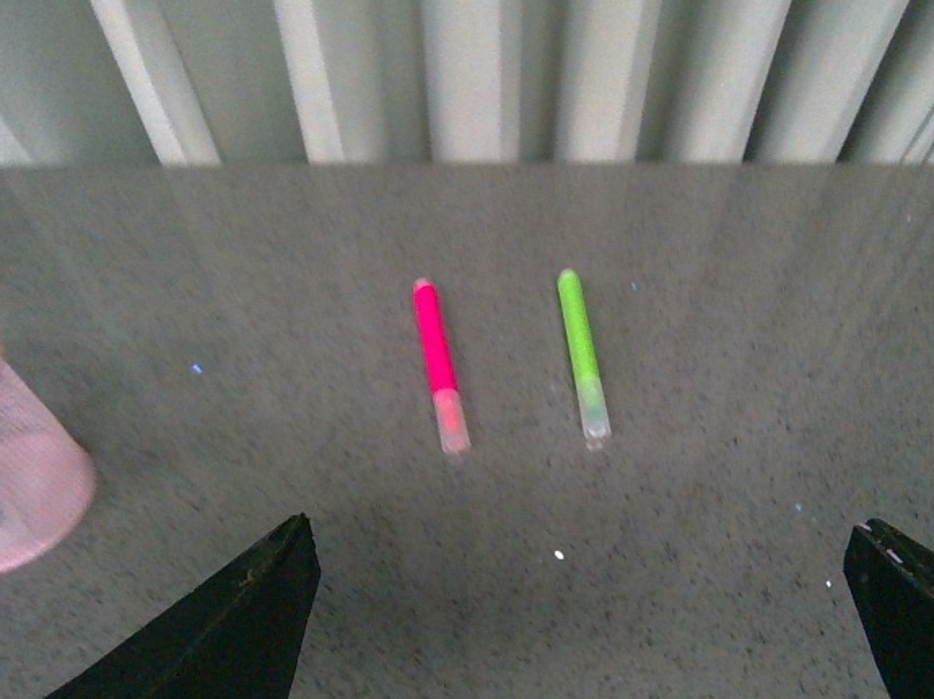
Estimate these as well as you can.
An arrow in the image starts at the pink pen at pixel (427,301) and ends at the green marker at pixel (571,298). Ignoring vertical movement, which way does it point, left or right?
right
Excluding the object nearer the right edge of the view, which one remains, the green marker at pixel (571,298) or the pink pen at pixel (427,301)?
the pink pen
